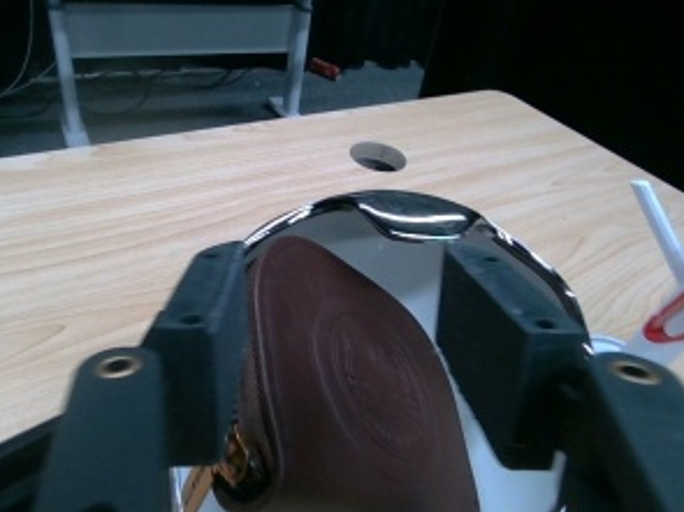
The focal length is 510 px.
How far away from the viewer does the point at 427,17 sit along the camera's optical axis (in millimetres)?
2337

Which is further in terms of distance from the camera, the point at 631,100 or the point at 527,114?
the point at 631,100

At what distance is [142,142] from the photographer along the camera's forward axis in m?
0.389

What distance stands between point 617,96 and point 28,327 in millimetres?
1180

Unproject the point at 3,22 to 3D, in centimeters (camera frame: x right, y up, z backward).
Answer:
(-104.8, 72.7, -145.5)

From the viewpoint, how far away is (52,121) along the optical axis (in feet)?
5.238

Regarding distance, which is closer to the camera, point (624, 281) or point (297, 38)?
point (624, 281)

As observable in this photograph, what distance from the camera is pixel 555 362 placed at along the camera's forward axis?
0.075 metres

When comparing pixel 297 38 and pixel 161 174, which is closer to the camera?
pixel 161 174

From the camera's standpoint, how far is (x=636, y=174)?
20.05 inches

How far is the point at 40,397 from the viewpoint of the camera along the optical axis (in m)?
0.217

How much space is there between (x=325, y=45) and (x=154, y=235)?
2.052 metres

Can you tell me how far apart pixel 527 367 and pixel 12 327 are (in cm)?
25.5

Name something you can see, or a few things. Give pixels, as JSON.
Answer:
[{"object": "brown pouch", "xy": [348, 404]}]

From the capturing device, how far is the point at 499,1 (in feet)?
4.163

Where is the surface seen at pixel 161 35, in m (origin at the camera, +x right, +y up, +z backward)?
(-0.550, 0.669, -1.477)

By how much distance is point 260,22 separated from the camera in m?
1.602

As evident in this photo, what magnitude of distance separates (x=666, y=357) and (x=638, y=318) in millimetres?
97
